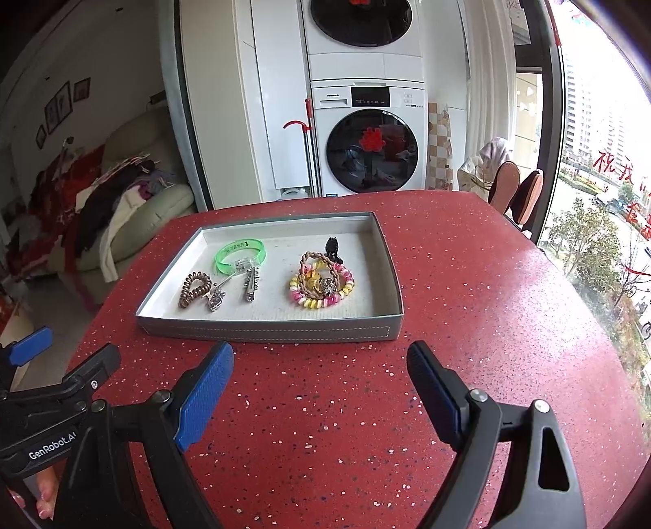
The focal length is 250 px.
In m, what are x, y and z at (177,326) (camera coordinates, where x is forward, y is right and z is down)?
(0.230, -0.148, 0.051)

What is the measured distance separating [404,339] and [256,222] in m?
0.281

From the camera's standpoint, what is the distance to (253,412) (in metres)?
0.181

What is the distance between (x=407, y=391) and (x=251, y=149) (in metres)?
1.056

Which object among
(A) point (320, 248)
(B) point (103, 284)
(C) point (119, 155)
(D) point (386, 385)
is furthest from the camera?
(C) point (119, 155)

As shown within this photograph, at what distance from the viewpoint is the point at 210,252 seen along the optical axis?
38.0 cm

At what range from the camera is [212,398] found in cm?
8.4

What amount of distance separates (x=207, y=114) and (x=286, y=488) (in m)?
1.189

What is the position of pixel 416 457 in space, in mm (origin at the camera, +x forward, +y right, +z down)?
(138, 72, 132)

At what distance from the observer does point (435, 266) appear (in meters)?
0.305

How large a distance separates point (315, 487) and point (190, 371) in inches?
5.04

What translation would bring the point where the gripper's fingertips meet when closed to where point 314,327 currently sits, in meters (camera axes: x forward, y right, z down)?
(0.084, -0.004, 0.006)

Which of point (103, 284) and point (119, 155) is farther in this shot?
point (119, 155)

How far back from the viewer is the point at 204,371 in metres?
0.085

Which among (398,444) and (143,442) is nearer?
(143,442)

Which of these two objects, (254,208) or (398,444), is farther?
(254,208)

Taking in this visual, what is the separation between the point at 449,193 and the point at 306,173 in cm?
97.3

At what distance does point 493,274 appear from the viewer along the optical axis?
0.278 m

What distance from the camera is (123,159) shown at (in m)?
1.126

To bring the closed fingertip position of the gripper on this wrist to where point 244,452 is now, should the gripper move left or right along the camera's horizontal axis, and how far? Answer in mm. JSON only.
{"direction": "left", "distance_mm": 58}

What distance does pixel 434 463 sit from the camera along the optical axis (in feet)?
0.429

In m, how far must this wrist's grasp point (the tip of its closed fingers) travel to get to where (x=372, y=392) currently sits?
0.093

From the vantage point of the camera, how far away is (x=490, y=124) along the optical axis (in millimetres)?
812

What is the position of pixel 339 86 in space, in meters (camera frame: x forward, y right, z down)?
(0.957, 0.100, -0.933)

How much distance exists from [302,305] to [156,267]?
0.964ft

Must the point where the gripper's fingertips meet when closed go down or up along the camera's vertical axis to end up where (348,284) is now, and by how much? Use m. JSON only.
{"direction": "up", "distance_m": 0.029}

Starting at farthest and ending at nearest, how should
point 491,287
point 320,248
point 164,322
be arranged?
point 320,248 > point 491,287 > point 164,322
